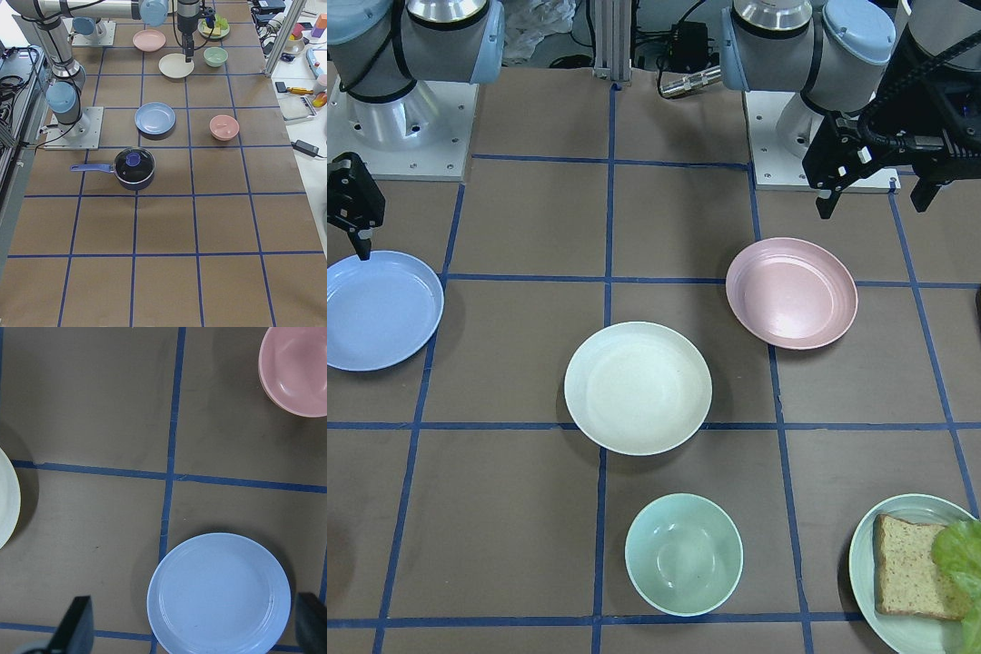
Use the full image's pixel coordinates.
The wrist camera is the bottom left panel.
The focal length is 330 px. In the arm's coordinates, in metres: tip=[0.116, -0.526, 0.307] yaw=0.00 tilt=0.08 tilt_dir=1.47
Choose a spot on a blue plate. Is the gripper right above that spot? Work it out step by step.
Blue plate: pixel (219, 594)
Going straight down, the gripper lands at: (175, 514)
Offset right in the image: about 0.062 m
Offset up in the image: about -0.118 m
Image right, in the arm's axes = (cos(yaw), sin(yaw)) = (cos(0.00), sin(0.00)) = (1.000, 0.000)
Image up, in the arm's axes = (-sin(yaw), cos(yaw)) = (0.000, 1.000)
Move = offset right * image right + offset up * image up = 0.062 * (1.000, 0.000) + (-0.118) * (0.000, 1.000) = (0.062, -0.118) m
New position = tip + move = (0.116, -0.526) + (0.062, -0.118) = (0.178, -0.644) m
Length of the move = sqrt(0.062^2 + (-0.118)^2) = 0.133 m
Lined up (within 0.02 m)? 0.133 >= 0.02, so no
